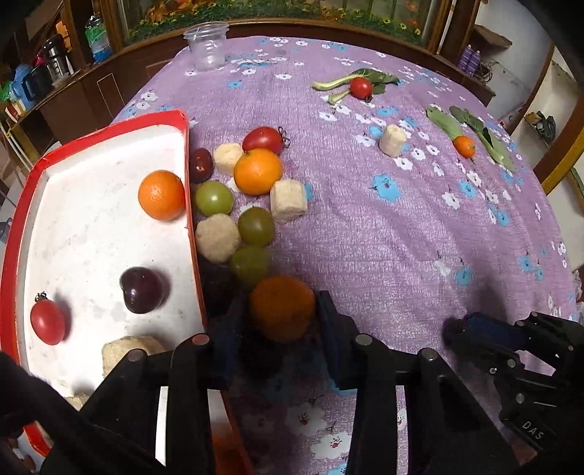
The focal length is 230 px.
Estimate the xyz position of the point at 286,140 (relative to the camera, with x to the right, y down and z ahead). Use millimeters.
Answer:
(5, -93, 198)

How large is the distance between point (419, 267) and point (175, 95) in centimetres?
35.5

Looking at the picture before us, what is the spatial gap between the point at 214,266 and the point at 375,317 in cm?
10.8

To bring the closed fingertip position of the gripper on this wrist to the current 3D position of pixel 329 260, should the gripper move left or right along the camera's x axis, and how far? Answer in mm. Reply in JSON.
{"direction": "right", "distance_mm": 32}

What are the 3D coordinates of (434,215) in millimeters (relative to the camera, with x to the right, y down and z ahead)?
(138, -22, 169)

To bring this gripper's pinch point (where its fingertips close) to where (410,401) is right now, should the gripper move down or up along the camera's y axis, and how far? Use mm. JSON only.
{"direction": "down", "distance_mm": 23}

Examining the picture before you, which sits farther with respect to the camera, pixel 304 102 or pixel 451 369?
pixel 304 102

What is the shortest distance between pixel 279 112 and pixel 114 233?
0.668ft

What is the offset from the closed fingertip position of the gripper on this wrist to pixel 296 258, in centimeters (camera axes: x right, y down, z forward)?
(1.0, -2.2, 1.5)

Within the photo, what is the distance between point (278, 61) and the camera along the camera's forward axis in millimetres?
308

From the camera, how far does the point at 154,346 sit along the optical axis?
98 millimetres

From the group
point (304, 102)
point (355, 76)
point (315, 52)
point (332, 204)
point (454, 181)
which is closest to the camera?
point (332, 204)

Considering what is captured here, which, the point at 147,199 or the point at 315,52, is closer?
the point at 147,199

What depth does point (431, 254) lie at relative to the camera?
0.495ft

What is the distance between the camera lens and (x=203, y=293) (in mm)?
131

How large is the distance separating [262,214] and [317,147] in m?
0.10

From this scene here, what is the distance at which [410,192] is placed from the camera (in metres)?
0.18

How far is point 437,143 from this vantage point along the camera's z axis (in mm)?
223

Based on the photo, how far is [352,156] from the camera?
19.6 cm

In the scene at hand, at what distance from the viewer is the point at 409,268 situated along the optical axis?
0.14 metres

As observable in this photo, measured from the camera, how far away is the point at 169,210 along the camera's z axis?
0.14 metres

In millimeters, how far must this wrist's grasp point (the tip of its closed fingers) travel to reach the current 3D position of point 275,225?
51

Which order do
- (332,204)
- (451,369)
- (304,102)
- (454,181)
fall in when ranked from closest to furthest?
(451,369) < (332,204) < (454,181) < (304,102)

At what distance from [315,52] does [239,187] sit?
42.4 centimetres

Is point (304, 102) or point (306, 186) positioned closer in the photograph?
point (306, 186)

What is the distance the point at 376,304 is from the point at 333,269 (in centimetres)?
3.8

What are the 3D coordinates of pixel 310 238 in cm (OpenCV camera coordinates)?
(2.0, -0.1, 15.3)
